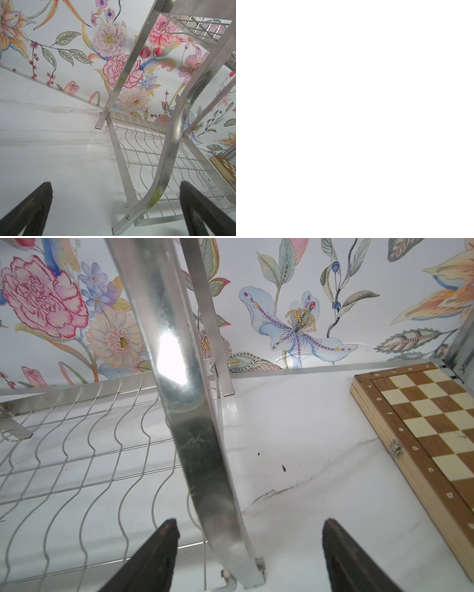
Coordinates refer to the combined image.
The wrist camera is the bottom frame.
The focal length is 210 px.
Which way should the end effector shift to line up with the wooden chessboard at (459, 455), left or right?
right
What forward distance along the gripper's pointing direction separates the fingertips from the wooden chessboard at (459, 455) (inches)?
roughly 4.5 inches
